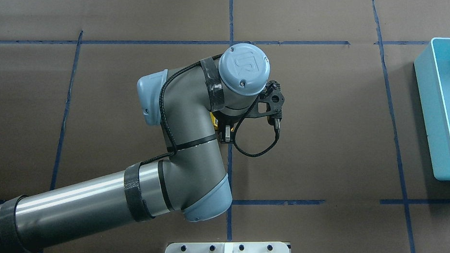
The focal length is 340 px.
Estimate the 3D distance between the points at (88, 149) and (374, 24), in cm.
80.2
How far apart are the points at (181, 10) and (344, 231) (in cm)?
68.1
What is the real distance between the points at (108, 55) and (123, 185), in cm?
50.5
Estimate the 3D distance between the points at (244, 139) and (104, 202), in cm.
40.4
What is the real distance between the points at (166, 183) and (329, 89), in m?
0.523
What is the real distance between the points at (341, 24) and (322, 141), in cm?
33.0
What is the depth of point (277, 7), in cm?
93.8
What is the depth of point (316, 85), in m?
0.857
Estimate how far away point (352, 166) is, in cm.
78.9
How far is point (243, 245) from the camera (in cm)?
70.9
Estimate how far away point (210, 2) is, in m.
0.941
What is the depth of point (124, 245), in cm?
72.4
